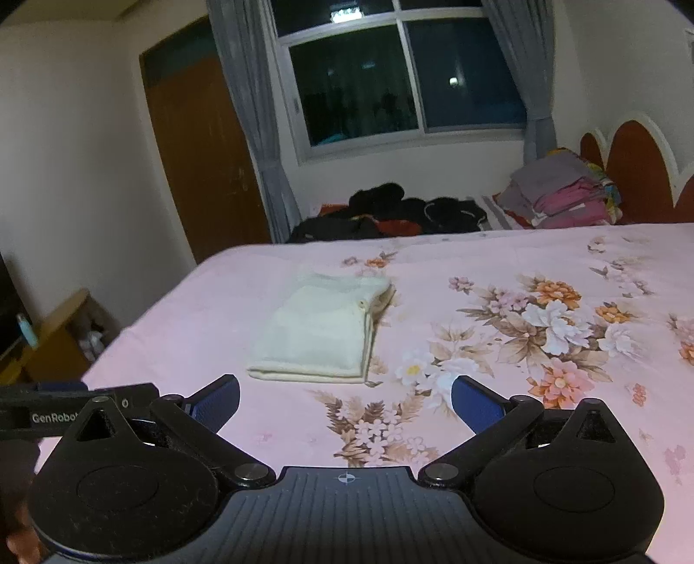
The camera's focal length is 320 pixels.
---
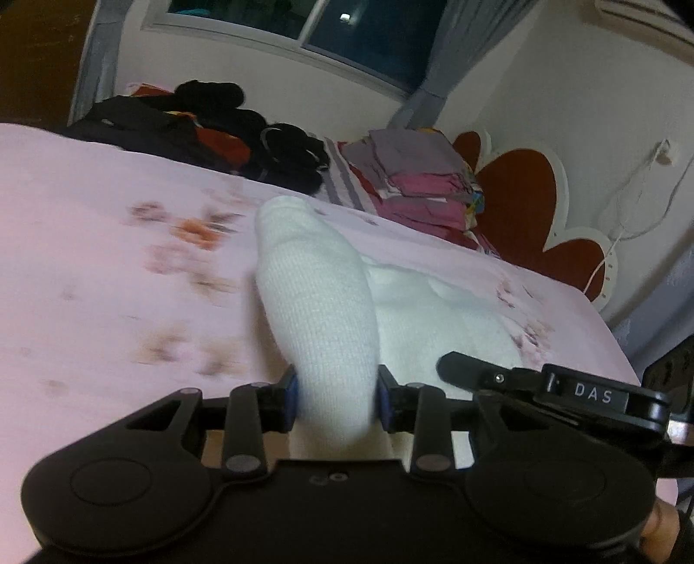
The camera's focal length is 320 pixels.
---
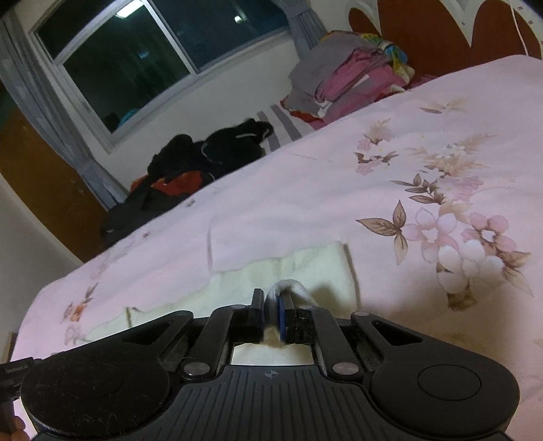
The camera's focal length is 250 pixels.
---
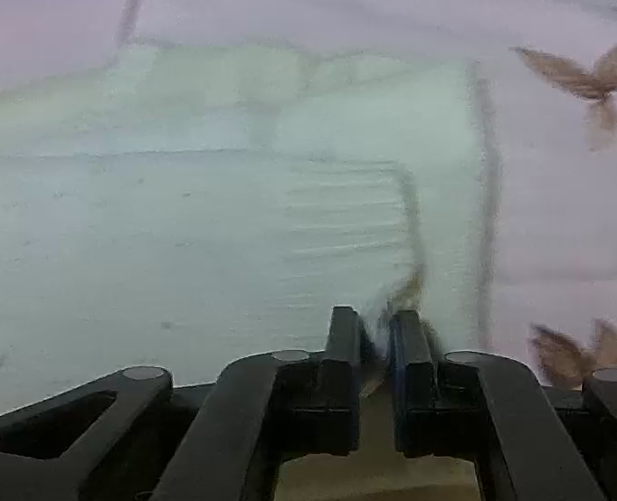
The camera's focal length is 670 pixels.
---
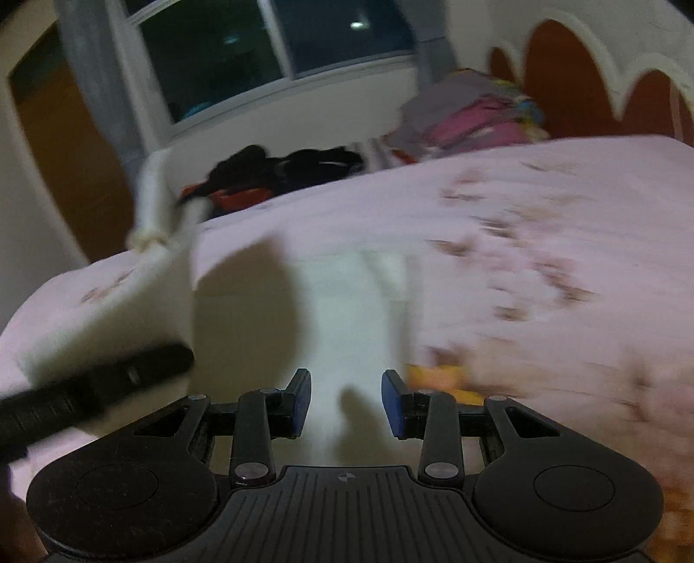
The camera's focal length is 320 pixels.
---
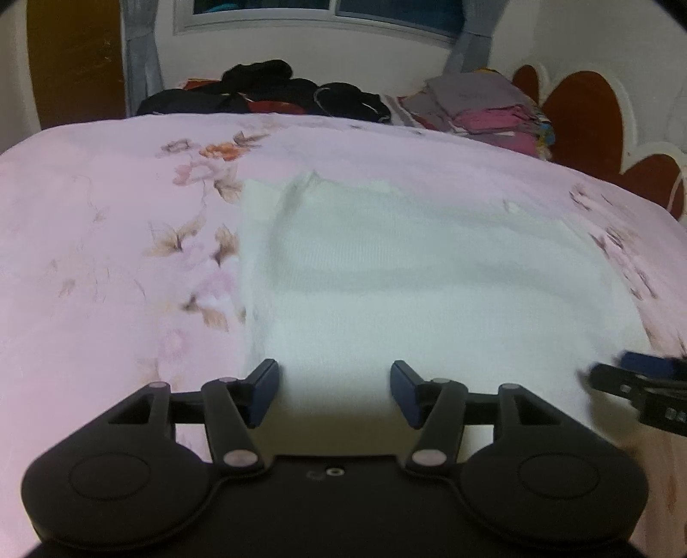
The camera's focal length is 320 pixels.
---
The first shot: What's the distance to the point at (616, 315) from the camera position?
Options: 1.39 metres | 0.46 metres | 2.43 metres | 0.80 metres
0.46 metres
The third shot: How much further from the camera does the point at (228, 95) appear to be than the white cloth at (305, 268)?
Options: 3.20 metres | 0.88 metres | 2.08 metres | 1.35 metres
1.35 metres
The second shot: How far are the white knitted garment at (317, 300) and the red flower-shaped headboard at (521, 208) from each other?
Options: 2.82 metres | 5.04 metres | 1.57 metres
1.57 metres
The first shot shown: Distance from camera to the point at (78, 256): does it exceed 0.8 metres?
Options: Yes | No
Yes
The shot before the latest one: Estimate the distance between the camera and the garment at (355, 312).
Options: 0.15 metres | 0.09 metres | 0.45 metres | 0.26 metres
0.26 metres
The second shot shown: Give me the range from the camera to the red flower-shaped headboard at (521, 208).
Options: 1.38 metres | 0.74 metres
1.38 metres
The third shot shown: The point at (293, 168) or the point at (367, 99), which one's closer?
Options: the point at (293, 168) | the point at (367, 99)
the point at (293, 168)
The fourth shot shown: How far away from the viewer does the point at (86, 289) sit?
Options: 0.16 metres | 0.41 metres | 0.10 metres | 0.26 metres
0.16 metres
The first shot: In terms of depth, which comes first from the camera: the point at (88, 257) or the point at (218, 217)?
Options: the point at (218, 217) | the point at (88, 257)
the point at (88, 257)
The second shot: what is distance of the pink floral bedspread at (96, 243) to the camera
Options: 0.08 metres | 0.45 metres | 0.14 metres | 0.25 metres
0.25 metres
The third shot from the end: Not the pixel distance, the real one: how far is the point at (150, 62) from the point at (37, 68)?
0.06 metres
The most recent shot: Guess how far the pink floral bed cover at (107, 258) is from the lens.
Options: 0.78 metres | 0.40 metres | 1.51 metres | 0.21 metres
0.21 metres
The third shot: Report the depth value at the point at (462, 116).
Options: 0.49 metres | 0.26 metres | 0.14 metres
0.26 metres
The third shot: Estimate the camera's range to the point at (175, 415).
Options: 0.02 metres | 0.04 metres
0.04 metres
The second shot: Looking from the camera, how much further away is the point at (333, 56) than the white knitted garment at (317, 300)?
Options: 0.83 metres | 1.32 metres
1.32 metres
